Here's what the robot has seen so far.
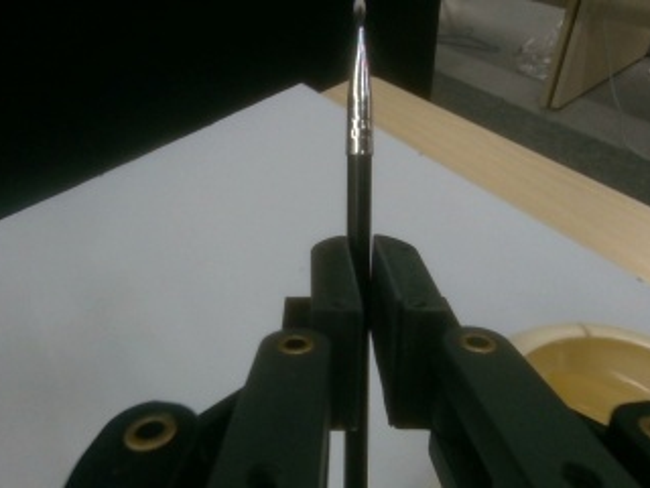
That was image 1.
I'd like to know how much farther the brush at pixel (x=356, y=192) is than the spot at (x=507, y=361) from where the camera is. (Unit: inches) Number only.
0.9

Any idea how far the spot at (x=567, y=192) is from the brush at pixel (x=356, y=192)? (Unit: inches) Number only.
14.3

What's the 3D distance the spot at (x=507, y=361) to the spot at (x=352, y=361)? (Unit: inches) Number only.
1.0

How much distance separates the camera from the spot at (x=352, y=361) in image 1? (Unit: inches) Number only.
3.0

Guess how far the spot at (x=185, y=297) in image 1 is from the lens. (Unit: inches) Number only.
12.7

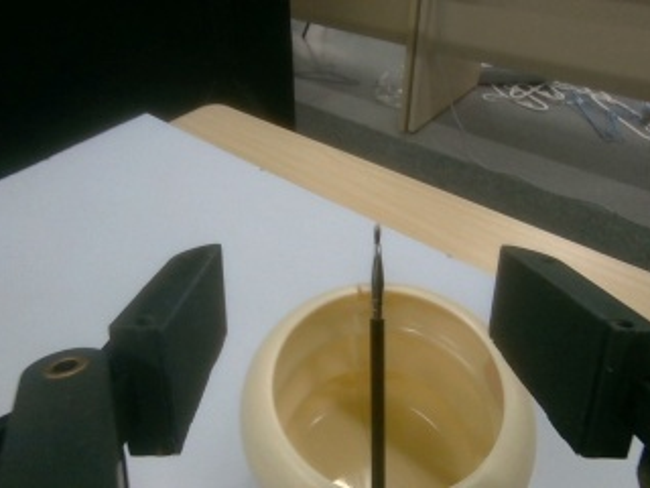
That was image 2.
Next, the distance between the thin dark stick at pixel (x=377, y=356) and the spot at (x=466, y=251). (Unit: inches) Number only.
8.5

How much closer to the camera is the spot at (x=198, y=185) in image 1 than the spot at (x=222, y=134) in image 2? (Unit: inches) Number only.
4.4

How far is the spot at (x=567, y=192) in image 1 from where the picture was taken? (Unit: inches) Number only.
15.3

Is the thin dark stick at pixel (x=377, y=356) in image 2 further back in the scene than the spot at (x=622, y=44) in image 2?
No

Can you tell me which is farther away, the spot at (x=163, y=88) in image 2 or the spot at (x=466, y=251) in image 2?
spot at (x=163, y=88) in image 2

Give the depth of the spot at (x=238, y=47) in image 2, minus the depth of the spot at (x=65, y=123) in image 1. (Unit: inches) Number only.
25.9

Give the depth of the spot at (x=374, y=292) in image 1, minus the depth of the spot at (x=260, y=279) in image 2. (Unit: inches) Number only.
-9.2

